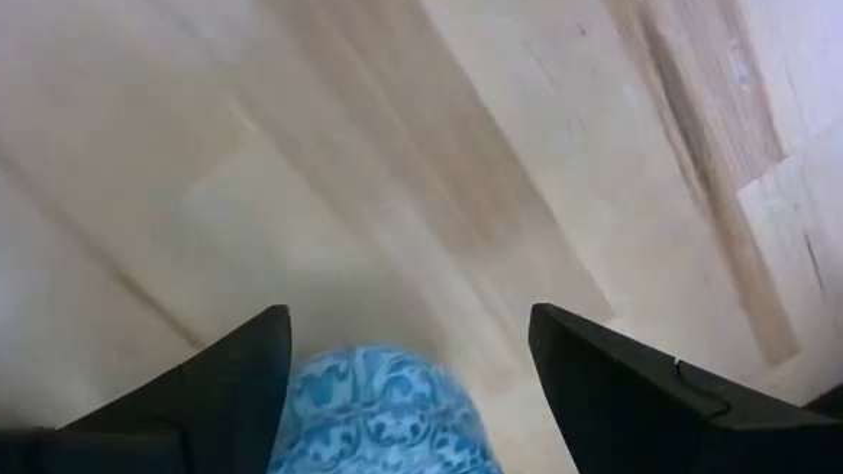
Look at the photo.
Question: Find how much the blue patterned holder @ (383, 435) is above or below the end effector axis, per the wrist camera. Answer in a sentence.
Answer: To line the gripper up with the blue patterned holder @ (383, 435) in its own frame, it must move 1.3 cm down.

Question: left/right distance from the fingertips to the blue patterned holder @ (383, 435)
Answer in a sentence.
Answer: The left/right gap between the gripper fingers and the blue patterned holder @ (383, 435) measures 0.9 cm to the left.

